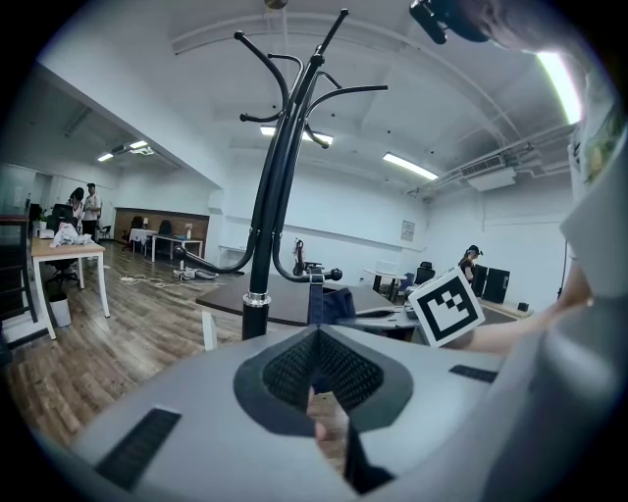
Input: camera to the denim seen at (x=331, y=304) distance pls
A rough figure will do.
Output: Approx. 0.2m
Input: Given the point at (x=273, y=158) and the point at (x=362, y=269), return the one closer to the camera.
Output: The point at (x=273, y=158)
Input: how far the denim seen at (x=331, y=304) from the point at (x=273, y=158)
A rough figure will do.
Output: Approx. 0.3m
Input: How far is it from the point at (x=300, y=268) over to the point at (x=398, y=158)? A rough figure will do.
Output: Approx. 2.8m
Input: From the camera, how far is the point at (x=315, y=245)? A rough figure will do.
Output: Approx. 3.6m
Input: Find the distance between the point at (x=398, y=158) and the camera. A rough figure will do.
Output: Approx. 2.1m
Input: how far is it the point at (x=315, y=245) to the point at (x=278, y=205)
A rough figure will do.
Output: Approx. 3.3m
